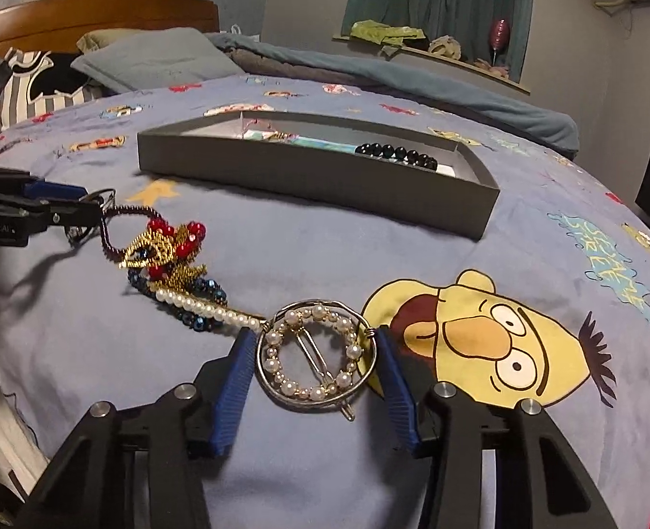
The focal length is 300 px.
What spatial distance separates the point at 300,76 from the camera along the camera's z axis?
3.632ft

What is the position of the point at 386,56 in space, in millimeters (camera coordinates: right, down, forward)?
(500, -1606, 1876)

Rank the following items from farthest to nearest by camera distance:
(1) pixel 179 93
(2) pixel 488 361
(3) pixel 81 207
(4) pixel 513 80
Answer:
(4) pixel 513 80
(1) pixel 179 93
(3) pixel 81 207
(2) pixel 488 361

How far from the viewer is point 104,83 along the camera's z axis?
622 mm

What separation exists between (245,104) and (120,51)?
0.677 metres

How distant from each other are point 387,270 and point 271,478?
0.362 feet

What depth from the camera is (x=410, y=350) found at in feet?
0.385

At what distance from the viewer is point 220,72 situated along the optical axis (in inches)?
38.89

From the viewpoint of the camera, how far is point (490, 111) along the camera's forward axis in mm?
955

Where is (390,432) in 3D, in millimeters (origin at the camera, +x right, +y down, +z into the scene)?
(25, 62, 96)

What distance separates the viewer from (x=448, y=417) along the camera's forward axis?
0.067m

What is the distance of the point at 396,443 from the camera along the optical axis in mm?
92

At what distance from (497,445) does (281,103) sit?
2.289 ft

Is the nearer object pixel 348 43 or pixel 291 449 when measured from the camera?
pixel 291 449

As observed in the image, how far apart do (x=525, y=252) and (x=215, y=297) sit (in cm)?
19.5

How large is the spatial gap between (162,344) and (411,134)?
0.328 metres

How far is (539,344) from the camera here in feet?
0.392

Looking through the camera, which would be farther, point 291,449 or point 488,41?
point 488,41

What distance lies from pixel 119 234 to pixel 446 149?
339mm

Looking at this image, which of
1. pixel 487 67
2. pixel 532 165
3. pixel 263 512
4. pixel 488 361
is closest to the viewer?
pixel 263 512

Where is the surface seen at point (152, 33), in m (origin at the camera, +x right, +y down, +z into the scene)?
(-0.695, -0.952, 0.787)

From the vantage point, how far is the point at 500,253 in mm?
163
